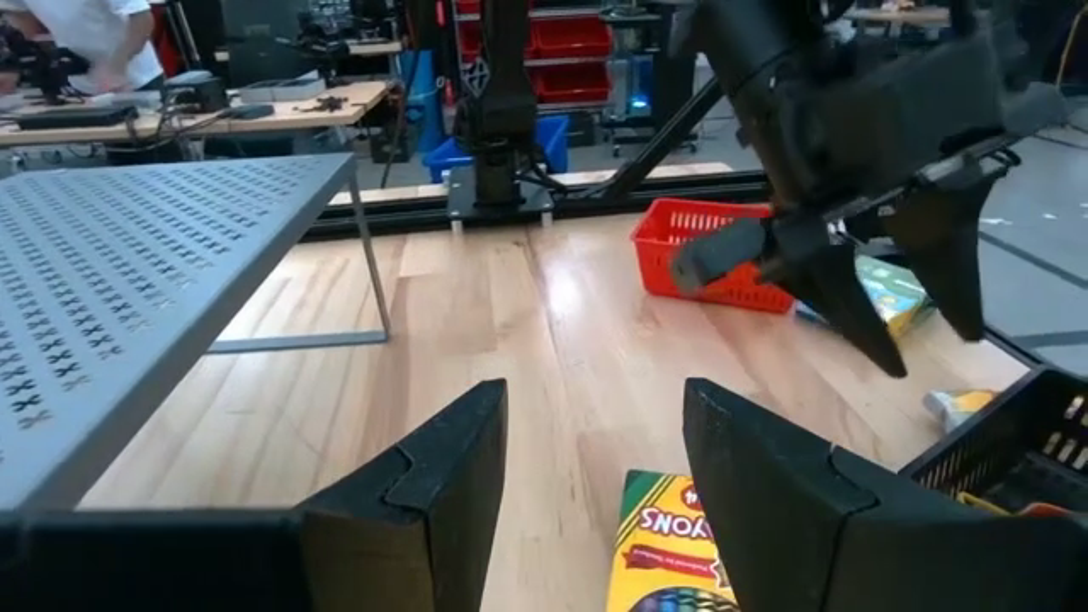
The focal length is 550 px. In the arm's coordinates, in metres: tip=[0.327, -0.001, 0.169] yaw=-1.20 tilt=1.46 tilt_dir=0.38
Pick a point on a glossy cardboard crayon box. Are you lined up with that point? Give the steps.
Glossy cardboard crayon box: pixel (670, 578)
Spot straight below the gripper: below the image
Gap right in the image: about 0.030 m
Gap up in the image: about 0.073 m
Image right, in the arm's axes = (cos(yaw), sin(yaw)) = (cos(-1.20), sin(-1.20)) = (0.362, -0.932)
Image up, in the arm's axes = (-sin(yaw), cos(yaw)) = (0.932, 0.362)
Move = gap right * image right + gap up * image up = 0.030 * (0.362, -0.932) + 0.073 * (0.932, 0.362) = (0.079, -0.002) m
New position = tip + move = (0.327, -0.001) + (0.079, -0.002) = (0.406, -0.003) m
Length of the move = sqrt(0.079^2 + (-0.002)^2) = 0.079 m
Lined up (within 0.02 m)? 0.079 >= 0.02, so no
